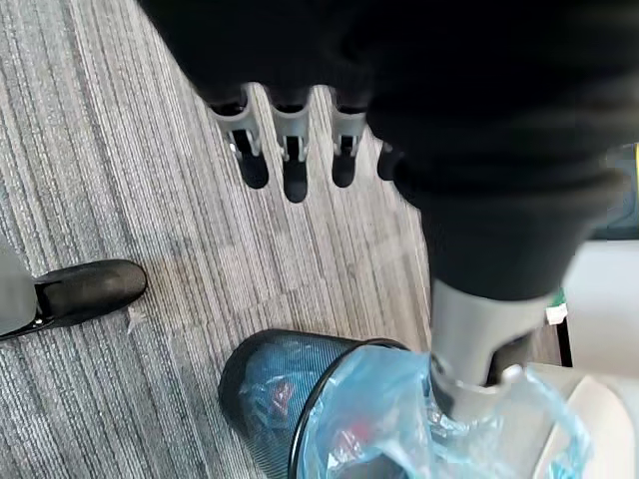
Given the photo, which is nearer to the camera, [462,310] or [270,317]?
[462,310]

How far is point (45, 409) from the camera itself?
0.350 meters

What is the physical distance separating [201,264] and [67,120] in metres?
0.246

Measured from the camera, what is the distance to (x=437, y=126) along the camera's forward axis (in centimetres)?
4.9

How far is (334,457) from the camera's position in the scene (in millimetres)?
225

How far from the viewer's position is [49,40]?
0.374 metres

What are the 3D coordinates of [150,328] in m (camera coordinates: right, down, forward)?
(-0.251, 0.115, 0.419)

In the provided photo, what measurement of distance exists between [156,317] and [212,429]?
19.4 cm

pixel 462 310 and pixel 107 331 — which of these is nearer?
pixel 462 310

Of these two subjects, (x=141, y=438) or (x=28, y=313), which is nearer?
(x=28, y=313)

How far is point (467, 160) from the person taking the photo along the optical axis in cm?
5.0

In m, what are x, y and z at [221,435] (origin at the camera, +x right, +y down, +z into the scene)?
(-0.170, 0.294, 0.466)

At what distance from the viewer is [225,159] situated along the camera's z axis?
501 mm

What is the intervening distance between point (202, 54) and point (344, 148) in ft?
0.300

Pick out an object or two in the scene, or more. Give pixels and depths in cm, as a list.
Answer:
- small bin (261,384): 38.6 cm

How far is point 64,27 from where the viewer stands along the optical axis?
0.384 meters

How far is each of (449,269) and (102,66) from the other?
54.0 centimetres

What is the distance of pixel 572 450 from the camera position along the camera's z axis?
26.0 cm
